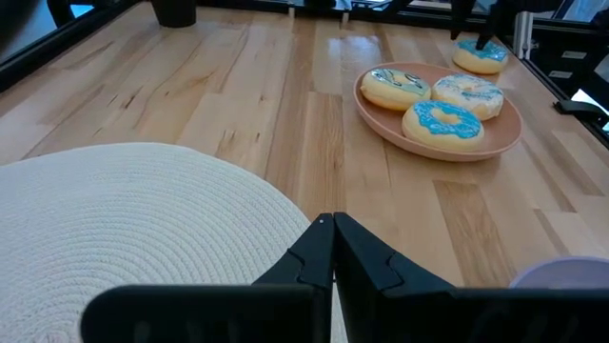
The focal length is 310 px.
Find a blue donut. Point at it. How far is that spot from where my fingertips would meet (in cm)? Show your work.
Where the fingertips would meet: at (335, 229), depth ~ 11.0 cm
Blue donut: at (480, 55), depth ~ 45.7 cm
Ahead = object depth - fingertip depth = 45.7 - 11.0 = 34.7 cm
Right of the fingertips ~ 24.9 cm
Down from the fingertips ~ -19.7 cm
Distance = sqrt(ahead**2 + right**2 + down**2) = sqrt(34.7**2 + 24.9**2 + (-19.7)**2) = 47.0 cm
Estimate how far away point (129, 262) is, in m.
0.216
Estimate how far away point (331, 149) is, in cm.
32.9
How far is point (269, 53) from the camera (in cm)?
48.3
